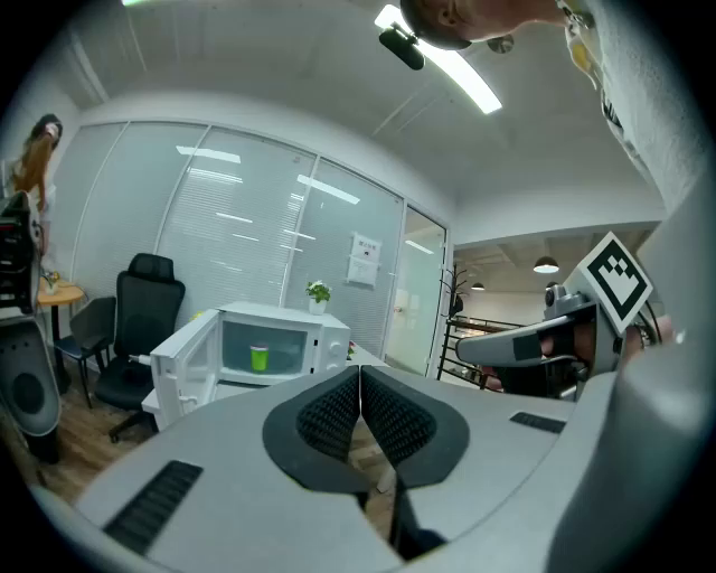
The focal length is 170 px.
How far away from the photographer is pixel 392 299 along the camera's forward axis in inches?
73.18

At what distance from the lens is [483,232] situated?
6.660ft

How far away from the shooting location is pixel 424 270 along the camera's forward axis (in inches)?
86.84

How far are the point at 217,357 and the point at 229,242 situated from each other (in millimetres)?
1057

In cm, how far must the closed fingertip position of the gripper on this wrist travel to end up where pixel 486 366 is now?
11.9

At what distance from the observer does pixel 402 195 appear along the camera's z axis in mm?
1937

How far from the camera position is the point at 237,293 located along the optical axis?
1172 mm

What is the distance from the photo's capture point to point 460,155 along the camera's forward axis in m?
2.200

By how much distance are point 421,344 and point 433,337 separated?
263 millimetres

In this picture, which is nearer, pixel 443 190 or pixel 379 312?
pixel 379 312

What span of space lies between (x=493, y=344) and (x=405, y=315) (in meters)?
2.003

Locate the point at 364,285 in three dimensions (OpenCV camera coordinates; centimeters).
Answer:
(6.6, 2.5, 170.7)

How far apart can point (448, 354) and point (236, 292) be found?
2.678m

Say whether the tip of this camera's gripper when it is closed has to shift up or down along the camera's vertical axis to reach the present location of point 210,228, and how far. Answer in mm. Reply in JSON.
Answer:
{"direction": "up", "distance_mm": 485}

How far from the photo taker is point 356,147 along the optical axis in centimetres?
165.5

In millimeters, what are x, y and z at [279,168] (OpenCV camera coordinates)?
(-714, -1048, 1283)

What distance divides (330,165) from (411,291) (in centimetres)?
172.0

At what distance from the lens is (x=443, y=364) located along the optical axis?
6.775 feet

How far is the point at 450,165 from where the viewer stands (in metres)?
2.420

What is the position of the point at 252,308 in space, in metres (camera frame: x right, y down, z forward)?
(-0.408, 0.097, 0.591)

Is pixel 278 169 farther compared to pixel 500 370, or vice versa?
pixel 278 169

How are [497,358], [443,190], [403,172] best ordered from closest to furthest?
[497,358], [403,172], [443,190]

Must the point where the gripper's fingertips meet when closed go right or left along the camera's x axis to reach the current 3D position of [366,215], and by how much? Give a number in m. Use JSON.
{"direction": "right", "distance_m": 0.084}

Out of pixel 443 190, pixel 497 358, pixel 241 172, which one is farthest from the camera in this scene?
pixel 443 190

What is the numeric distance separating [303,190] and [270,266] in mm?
758

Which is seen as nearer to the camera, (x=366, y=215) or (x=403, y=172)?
(x=366, y=215)

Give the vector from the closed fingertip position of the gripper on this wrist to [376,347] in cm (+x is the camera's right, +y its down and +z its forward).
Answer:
(19.9, 65.4, 167.7)
